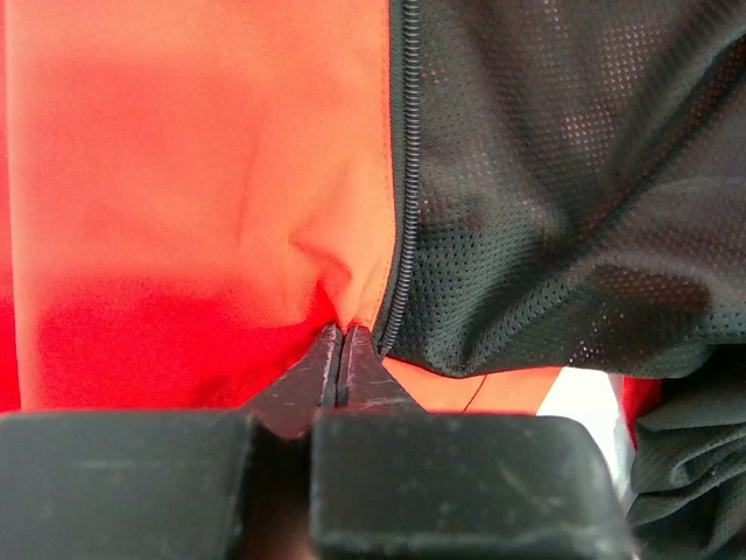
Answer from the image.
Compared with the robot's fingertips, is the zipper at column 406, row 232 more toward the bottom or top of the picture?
The zipper at column 406, row 232 is closer to the top edge than the robot's fingertips.
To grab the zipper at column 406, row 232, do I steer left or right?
I'm going with right.
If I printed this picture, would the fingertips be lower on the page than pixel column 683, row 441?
No.
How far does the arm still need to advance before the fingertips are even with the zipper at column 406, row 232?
Roughly 29 mm ahead of the tips.
